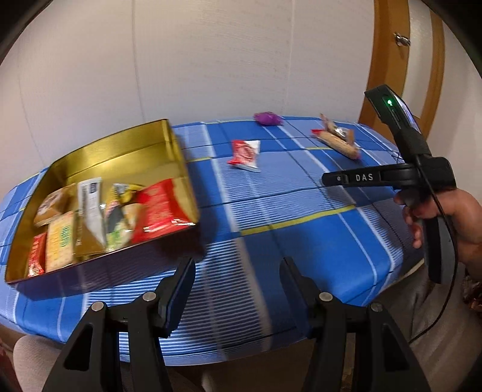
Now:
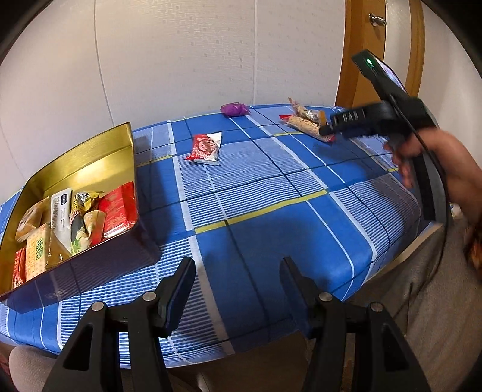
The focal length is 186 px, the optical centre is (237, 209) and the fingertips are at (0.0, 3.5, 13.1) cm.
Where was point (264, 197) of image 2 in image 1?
[303, 207]
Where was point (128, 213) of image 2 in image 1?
[173, 209]
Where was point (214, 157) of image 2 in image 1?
[254, 164]
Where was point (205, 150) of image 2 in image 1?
[246, 156]
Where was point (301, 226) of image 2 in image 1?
[334, 236]
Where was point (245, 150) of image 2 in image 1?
[282, 160]
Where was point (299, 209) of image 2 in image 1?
[333, 220]
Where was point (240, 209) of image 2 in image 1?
[282, 216]
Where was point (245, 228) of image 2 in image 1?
[288, 234]
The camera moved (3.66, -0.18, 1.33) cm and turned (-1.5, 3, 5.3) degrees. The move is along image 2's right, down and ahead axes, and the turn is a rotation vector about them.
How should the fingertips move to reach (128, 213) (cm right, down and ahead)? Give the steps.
In image 1: (173, 209)
Lens distortion: too large to triangulate
Depth by eye ~ 17.1 cm
Right of the camera ~ -11.5 cm
Down from the camera ~ 0.4 cm
From the fingertips = (right, down, depth) - fingertips = (-11.5, 0.4, 17.1) - (0.0, 3.5, 13.1) = (-11.5, -3.1, 4.0) cm
Between the fingers? no
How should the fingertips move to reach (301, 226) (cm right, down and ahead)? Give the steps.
In image 1: (334, 236)
Lens distortion: too large to triangulate
Depth by eye ~ 17.9 cm
Right of the camera ~ 6.4 cm
Down from the camera ~ 1.7 cm
From the fingertips = (right, down, depth) - fingertips = (6.4, 1.7, 17.9) - (0.0, 3.5, 13.1) = (6.4, -1.8, 4.8) cm
Between the fingers? no
